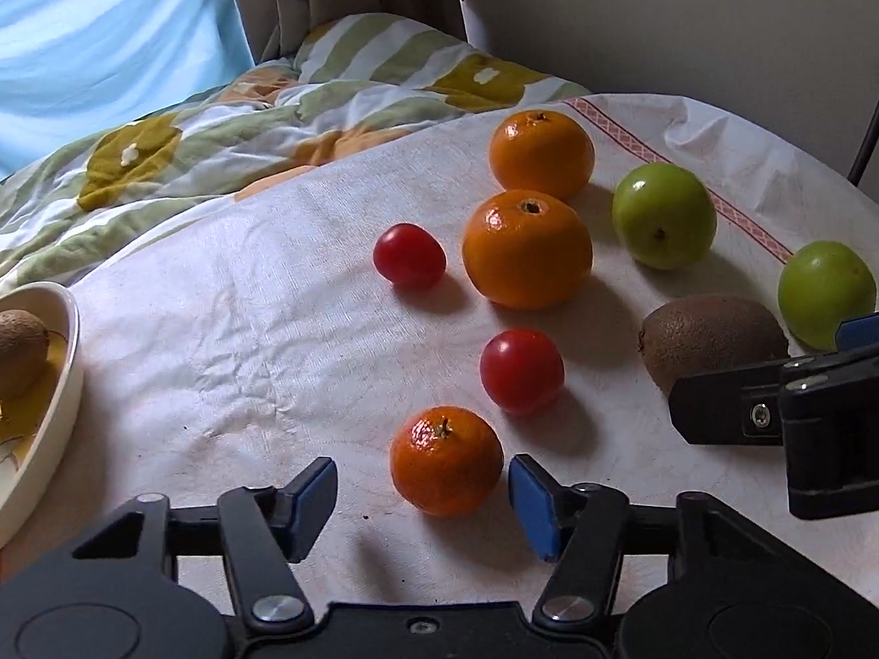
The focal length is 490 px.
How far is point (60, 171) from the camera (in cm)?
81.1
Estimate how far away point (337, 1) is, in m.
0.96
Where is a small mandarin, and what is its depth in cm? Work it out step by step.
Position in the image: (446, 460)
Endpoints: (403, 425), (488, 496)
Span in the image = √((488 − 403)² + (496 − 425)²) = 111 px
Actual span ≈ 3.3 cm
Depth = focal length × actual span / span in the image = 490 × 3.3 / 111 = 14.6 cm
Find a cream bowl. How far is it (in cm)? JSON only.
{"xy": [59, 420], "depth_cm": 18.0}
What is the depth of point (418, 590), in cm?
15.1
